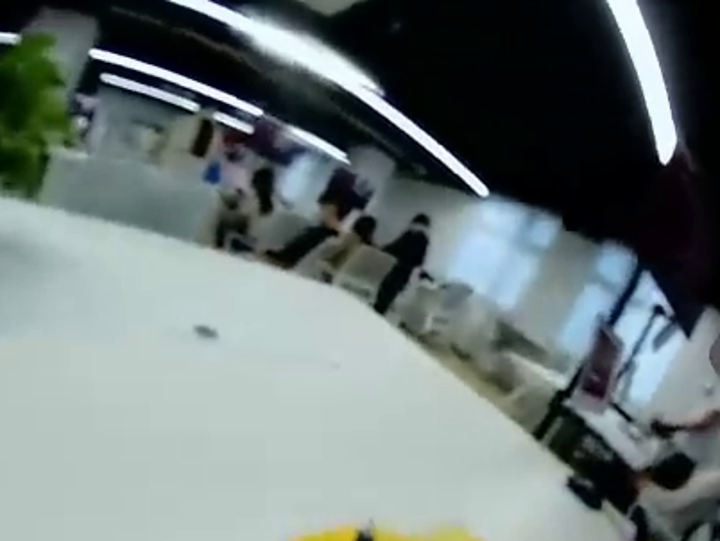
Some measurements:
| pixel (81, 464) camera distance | 19 cm |
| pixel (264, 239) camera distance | 268 cm |
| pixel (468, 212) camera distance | 540 cm |
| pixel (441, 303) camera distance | 341 cm |
